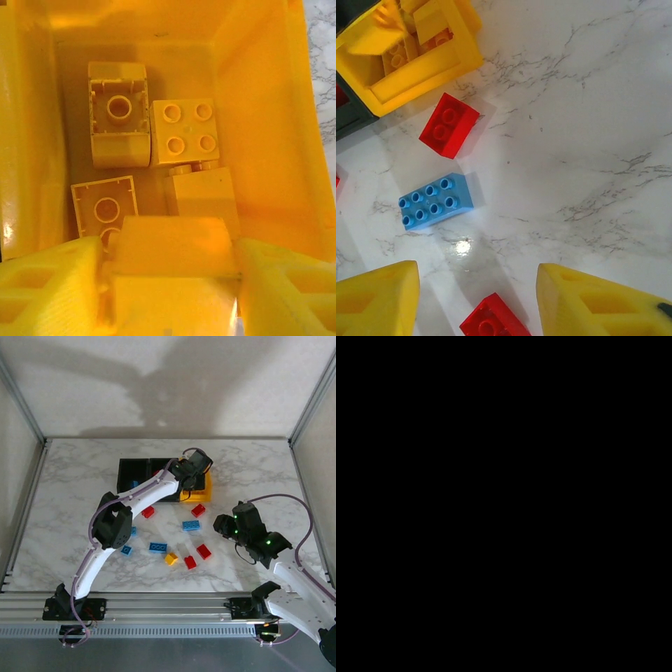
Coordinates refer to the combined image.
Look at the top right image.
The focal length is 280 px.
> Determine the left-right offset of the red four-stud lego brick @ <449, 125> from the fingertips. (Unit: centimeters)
2.6 cm left or so.
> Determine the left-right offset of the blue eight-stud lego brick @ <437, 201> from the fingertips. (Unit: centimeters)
3.5 cm left or so.
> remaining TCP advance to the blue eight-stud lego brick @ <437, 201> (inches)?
Close to 5.2 in.
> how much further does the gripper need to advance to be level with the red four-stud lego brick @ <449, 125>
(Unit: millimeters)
164 mm forward.
